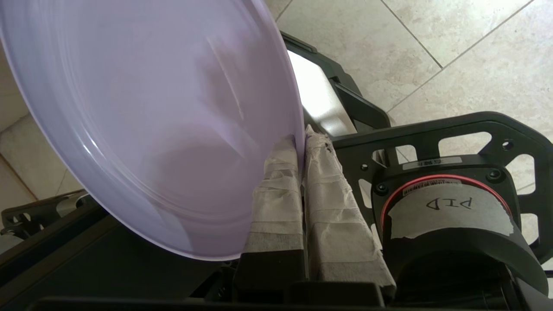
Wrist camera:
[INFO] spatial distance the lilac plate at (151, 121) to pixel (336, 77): 33.3 cm.
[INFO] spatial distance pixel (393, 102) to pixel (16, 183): 182.3 cm.
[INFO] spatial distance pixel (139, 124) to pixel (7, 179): 176.7 cm.
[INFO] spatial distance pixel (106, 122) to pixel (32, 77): 4.7 cm.
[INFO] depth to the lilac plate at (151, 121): 19.1 cm.
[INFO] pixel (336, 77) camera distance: 45.0 cm.
